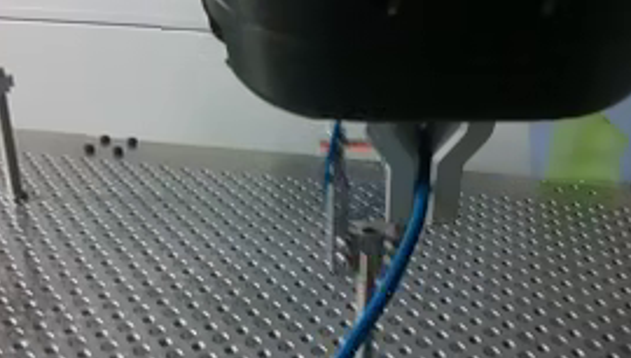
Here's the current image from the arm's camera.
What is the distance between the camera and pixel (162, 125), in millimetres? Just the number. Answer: 1254
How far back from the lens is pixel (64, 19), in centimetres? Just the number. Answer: 123
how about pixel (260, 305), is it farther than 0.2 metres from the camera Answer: Yep.
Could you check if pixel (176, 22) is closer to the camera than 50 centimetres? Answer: Nope.
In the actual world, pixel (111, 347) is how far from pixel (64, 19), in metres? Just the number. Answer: 0.94
